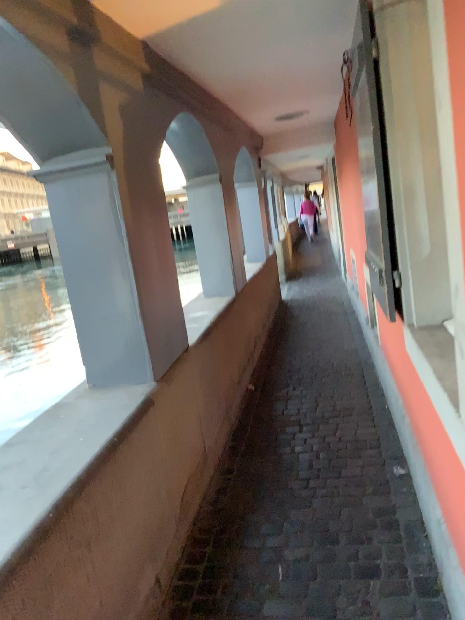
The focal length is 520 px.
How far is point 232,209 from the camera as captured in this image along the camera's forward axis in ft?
14.7

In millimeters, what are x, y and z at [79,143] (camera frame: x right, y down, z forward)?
(-592, -647, 2026)

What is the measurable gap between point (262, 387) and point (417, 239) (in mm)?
2344

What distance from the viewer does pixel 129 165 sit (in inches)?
86.3

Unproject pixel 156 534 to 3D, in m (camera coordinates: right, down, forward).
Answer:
(-0.28, 0.84, 1.97)

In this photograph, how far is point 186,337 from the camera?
285 cm

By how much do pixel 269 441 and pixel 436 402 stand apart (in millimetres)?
1673

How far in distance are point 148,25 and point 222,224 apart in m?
2.34

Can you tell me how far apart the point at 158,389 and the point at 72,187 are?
907 millimetres

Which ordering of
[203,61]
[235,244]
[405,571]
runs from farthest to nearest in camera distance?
[235,244], [203,61], [405,571]

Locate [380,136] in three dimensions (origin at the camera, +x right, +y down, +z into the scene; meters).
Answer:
(0.57, -0.67, 2.02)

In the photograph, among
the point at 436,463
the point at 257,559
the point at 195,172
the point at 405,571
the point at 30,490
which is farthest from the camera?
the point at 195,172

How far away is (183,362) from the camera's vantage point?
2.64m

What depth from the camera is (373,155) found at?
6.84 feet

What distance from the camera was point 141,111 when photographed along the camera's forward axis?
2298 mm

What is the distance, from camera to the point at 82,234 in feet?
7.10

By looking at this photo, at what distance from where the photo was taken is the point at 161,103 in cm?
268

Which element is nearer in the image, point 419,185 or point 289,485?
point 419,185

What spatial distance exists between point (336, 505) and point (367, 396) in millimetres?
1345

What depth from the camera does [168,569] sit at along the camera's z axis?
6.78 feet

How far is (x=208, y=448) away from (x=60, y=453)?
4.23 feet

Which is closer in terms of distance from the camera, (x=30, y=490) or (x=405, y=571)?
(x=30, y=490)

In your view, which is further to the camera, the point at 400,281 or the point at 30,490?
the point at 400,281
